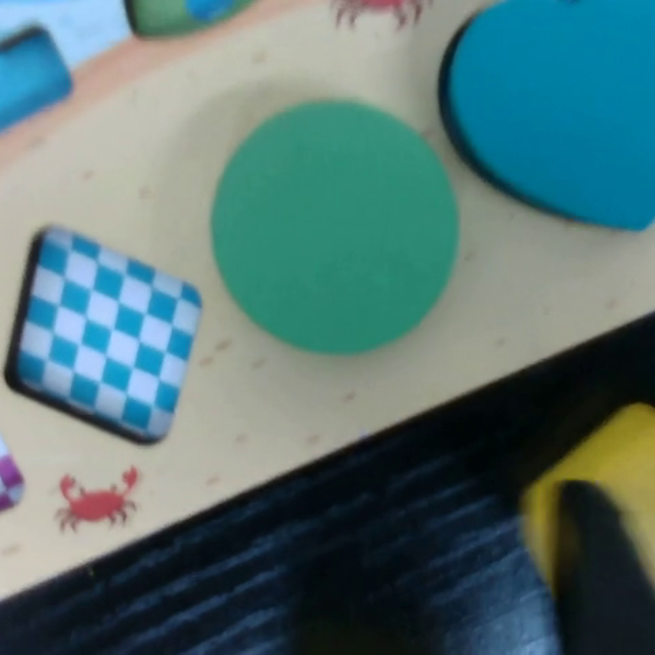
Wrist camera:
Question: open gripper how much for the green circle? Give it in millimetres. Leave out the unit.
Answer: 32

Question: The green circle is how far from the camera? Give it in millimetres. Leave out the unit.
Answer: 110

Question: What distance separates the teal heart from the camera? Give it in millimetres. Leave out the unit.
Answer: 109

